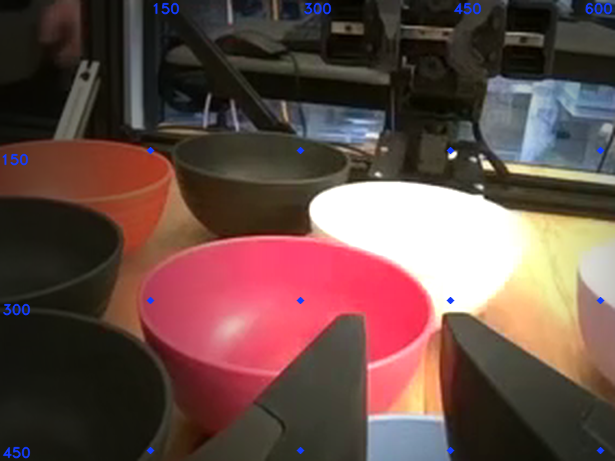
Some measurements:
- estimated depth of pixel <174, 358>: 0.312 m.
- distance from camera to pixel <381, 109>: 1.123 m.
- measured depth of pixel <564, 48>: 1.085 m.
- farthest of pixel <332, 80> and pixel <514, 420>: Pixel <332, 80>.
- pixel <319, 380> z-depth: 0.080 m.
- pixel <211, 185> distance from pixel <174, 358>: 0.251 m.
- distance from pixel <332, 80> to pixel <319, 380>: 1.077 m.
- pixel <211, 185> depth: 0.545 m.
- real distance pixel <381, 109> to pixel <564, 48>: 0.302 m.
